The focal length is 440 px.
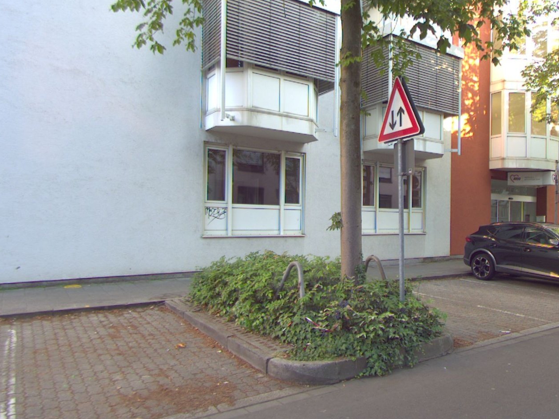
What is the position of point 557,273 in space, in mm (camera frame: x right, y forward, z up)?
(6321, 9175, -1389)

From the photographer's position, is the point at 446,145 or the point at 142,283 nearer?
the point at 142,283

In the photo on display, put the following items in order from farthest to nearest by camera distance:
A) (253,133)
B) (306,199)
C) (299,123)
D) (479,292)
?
(306,199) → (253,133) → (299,123) → (479,292)

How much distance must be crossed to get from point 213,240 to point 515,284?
7195 millimetres

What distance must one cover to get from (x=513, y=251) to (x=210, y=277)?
751 cm

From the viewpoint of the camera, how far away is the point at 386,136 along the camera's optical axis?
5361 millimetres

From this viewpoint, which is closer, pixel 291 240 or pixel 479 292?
pixel 479 292

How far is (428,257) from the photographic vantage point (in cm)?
1407

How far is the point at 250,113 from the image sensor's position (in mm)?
9698

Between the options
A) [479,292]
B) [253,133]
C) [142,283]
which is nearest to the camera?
[479,292]

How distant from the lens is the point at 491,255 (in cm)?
1062

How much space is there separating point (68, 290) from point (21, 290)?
78 centimetres

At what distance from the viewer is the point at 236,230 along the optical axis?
1094cm

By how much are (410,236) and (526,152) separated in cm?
615

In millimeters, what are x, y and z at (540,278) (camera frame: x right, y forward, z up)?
(6750, 10542, -1736)

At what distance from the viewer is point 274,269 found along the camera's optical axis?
6154mm

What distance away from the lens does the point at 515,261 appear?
10070 mm

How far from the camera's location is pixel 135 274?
974 centimetres

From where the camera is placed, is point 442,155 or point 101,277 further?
point 442,155

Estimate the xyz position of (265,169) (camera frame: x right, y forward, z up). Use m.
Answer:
(-0.42, 14.62, 1.26)

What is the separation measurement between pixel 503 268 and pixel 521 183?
7.82 metres

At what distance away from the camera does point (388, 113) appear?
523 cm

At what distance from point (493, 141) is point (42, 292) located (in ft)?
48.9
